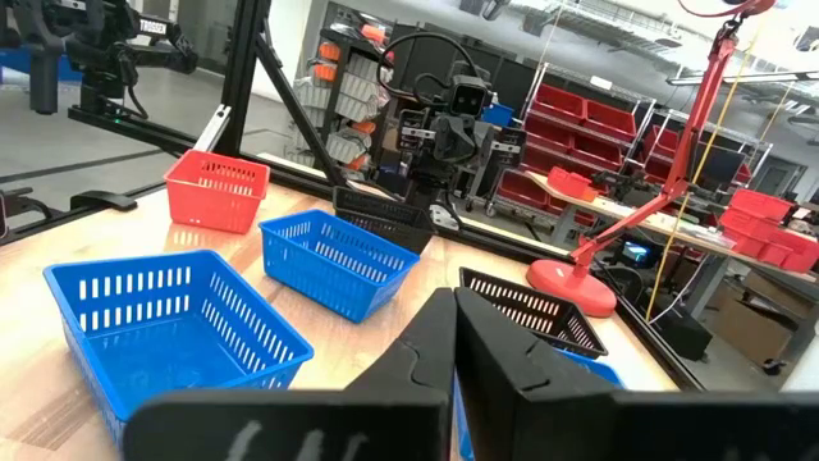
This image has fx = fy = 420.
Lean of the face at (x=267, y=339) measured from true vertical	11°
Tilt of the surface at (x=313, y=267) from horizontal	83°
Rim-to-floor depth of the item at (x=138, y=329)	0.06 m
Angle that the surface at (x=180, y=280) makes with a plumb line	8°
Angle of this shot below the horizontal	19°
